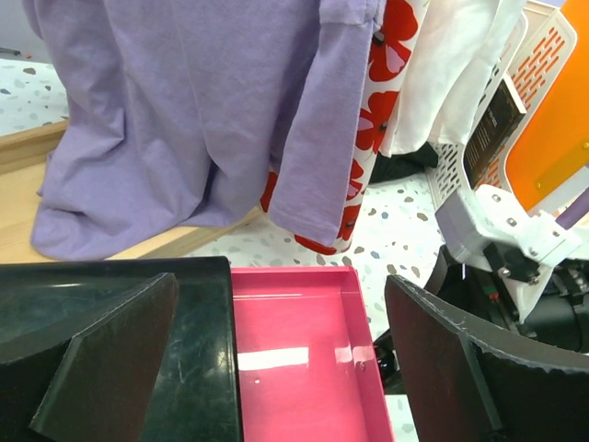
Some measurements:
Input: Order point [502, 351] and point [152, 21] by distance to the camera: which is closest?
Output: Point [502, 351].
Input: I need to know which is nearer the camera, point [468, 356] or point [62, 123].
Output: Point [468, 356].
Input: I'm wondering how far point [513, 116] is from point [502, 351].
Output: 507 millimeters.
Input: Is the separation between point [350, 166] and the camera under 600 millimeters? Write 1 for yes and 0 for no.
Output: 1
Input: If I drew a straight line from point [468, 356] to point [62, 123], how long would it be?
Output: 558 millimeters.
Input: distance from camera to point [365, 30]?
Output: 191 millimeters.
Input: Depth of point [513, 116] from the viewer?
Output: 480 millimeters.
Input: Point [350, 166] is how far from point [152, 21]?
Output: 212 millimeters.
